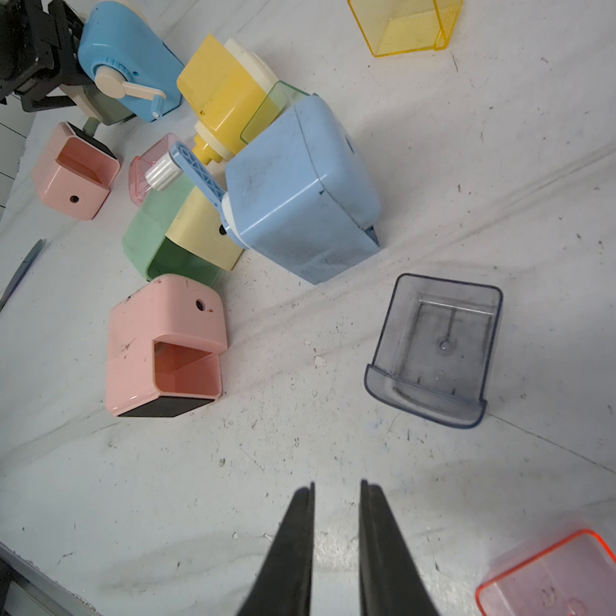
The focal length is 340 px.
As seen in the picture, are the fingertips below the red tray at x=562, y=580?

No.

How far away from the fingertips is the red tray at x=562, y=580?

roughly 116 mm

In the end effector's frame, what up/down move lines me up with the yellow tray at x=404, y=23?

You'd move 148 mm up.

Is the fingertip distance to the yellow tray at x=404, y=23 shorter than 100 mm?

No.

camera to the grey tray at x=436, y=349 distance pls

I'd estimate 186 mm.

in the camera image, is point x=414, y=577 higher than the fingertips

No.

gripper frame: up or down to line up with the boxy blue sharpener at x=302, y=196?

It's up in the gripper's frame.

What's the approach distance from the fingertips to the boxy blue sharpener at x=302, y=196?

That'd be 97 mm.

